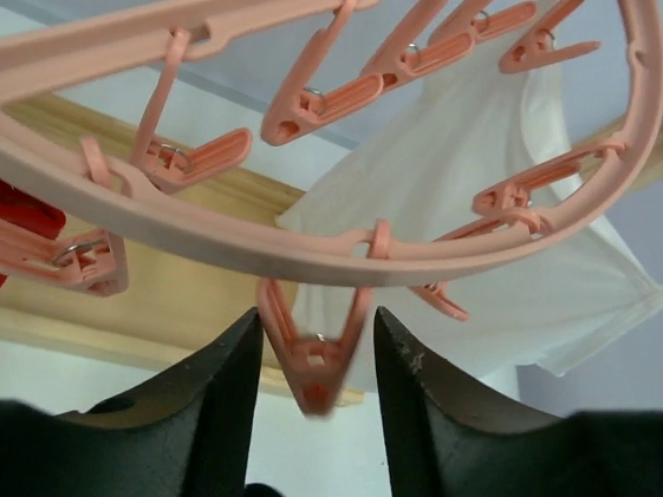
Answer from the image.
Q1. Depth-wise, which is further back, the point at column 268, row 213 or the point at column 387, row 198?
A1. I'd go with the point at column 268, row 213.

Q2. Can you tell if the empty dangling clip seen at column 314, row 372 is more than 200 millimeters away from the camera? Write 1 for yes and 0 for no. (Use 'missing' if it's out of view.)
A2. 0

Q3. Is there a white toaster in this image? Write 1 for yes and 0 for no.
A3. 0

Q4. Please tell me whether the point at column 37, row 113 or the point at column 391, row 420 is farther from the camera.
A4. The point at column 37, row 113 is further away.

